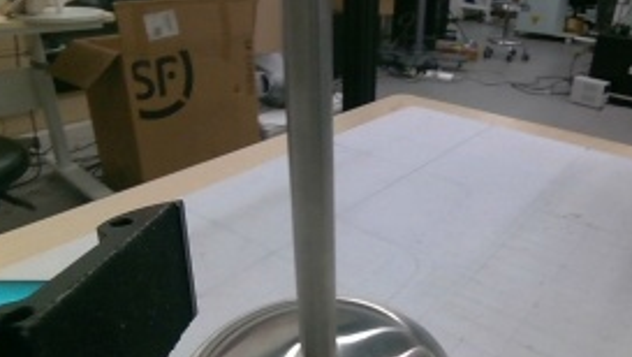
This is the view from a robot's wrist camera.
Report the depth value at point <610, 130>. I need it in m. Leave out the unit. 2.42
Judge whether point <255, 288> lies more than 0.23 m away from the camera. (yes/no) Yes
How far away from the viewer does point <461, 26> sit, in m? Leave out the unit. 4.59
What's the as-the-crow-flies distance from point <255, 288> to point <461, 26>, in m? Leave out the unit. 4.71
Say the depth of point <517, 253>. I need it in m. Leave out the unit. 0.38
Which is farther from the spot the photo was taken from, point <484, 274> or point <91, 135>? point <91, 135>
